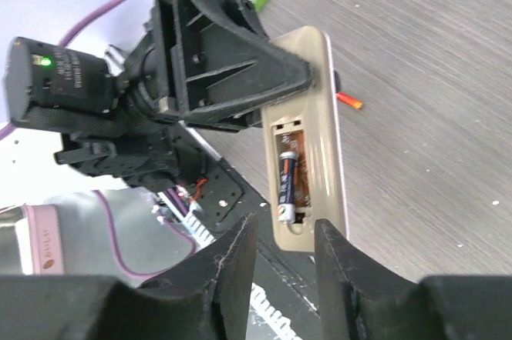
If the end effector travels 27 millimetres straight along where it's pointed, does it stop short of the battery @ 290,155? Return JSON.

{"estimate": true}

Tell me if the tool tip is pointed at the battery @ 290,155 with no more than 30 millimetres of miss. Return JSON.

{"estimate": true}

